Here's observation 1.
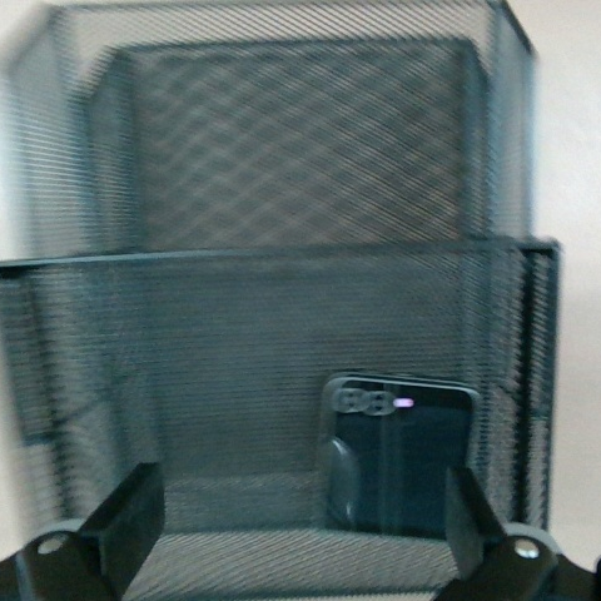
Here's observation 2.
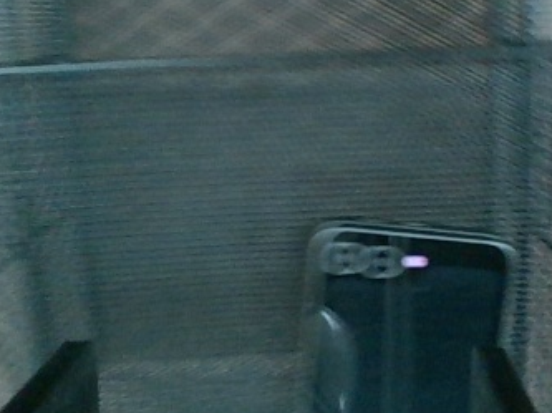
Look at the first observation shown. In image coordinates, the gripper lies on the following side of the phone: left.
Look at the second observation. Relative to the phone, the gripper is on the left.
